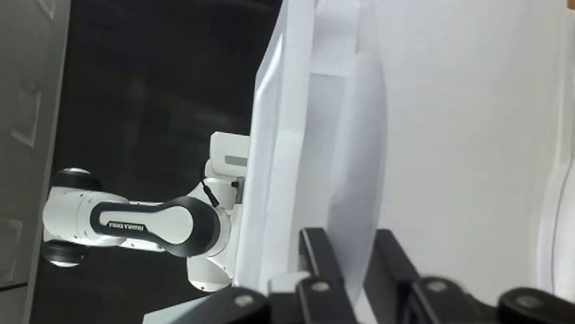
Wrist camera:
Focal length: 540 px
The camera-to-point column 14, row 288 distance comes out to 4.15 meters.
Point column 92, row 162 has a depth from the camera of 2.23 meters.
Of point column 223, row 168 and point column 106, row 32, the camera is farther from point column 106, row 32.
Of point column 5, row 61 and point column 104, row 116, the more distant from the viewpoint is point column 5, row 61.
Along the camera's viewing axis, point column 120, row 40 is 2.33 meters out.
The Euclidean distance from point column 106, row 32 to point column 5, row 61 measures 1.94 meters.
